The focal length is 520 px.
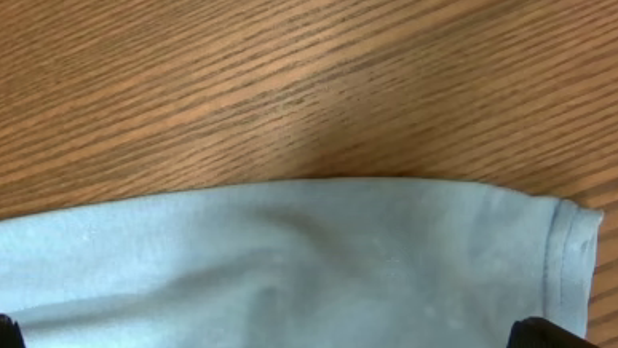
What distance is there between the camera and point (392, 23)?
217 mm

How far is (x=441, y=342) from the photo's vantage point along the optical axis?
22.5 centimetres

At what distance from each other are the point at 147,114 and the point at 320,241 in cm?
9.4

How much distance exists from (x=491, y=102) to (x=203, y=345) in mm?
161

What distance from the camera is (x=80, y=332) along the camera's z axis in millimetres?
229

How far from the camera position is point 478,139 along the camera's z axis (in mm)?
220

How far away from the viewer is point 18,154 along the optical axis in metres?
0.228

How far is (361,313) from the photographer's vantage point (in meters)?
0.226

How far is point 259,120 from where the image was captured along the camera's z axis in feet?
0.731

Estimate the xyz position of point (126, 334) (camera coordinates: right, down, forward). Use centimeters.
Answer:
(-8.2, 7.2, 22.9)

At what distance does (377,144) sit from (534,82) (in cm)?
6.7

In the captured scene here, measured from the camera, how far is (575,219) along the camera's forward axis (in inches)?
8.57

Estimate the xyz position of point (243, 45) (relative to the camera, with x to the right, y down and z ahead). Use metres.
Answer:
(-0.029, -0.056, 0.220)

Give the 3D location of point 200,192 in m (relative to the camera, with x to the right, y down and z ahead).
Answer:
(-0.048, 0.008, 0.226)

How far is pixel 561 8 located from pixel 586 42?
1.7 cm

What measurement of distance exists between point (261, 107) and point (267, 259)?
6.6 centimetres

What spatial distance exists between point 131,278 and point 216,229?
46mm

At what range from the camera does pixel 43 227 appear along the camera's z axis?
0.229 meters
